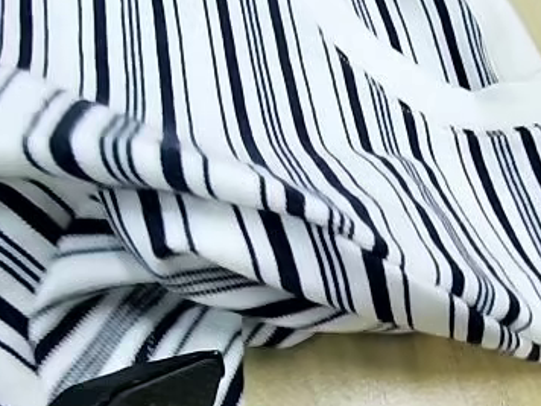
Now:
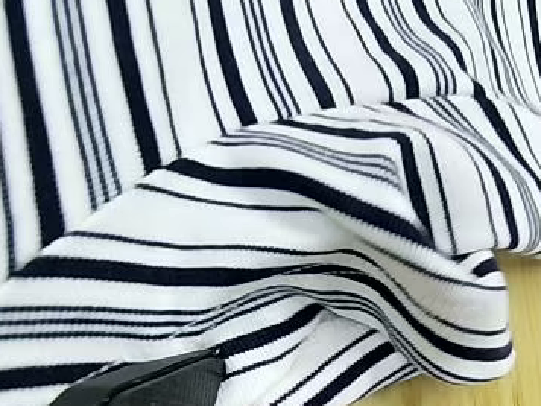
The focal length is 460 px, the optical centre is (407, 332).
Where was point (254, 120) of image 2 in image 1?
moved
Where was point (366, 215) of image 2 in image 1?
moved
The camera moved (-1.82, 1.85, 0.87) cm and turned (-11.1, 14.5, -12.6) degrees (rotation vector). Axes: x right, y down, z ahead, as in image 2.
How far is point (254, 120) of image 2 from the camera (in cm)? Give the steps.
Match in image 1: it moved, so can't triangulate
Estimated depth ~ 11.3 cm
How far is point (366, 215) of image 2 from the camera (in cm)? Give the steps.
Match in image 1: it moved, so can't triangulate
Estimated depth ~ 10.1 cm
